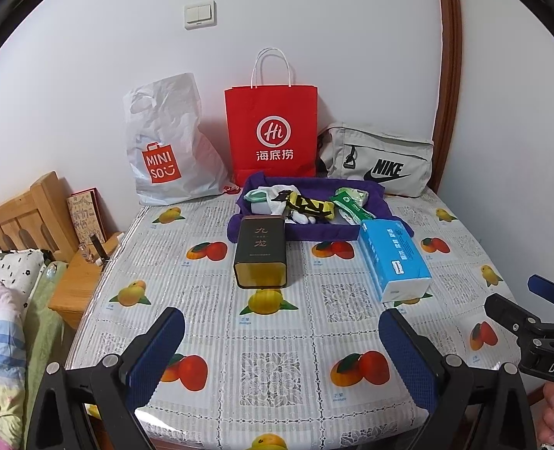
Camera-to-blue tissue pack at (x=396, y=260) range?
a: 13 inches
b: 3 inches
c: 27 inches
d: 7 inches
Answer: a
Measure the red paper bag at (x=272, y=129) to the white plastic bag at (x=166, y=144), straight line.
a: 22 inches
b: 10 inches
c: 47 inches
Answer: b
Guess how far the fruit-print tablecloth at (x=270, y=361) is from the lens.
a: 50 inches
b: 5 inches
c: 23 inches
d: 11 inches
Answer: d
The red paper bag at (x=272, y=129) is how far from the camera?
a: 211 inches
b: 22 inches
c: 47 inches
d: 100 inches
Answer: b
